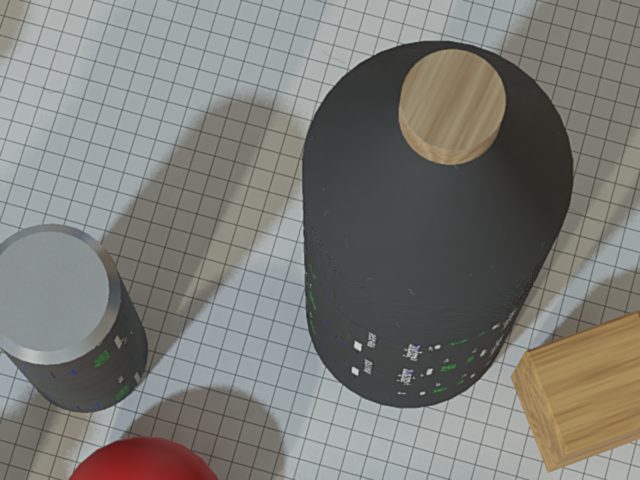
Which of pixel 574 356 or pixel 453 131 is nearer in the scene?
pixel 453 131

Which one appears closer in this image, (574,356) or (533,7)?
(574,356)

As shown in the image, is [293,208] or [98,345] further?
[293,208]

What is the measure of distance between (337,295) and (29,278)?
122 millimetres

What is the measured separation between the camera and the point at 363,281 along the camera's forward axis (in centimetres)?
66.0

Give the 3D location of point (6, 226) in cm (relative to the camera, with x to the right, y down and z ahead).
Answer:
(-13.7, -0.6, 90.2)

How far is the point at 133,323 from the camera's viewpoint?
81.5 centimetres

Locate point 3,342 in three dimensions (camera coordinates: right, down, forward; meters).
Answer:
(-0.116, 0.038, 0.757)

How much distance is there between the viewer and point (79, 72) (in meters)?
0.918

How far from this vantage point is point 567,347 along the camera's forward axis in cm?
82.2

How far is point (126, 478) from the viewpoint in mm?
815

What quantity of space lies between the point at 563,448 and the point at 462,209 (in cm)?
21.7

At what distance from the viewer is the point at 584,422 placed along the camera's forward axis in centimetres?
81.6

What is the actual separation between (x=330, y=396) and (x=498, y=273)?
0.804 ft

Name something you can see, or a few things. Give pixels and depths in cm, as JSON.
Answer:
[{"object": "block", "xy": [583, 391], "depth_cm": 81.8}, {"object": "bottle", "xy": [427, 217], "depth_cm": 62.8}]

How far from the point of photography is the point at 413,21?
924mm

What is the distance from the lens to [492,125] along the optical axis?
590mm
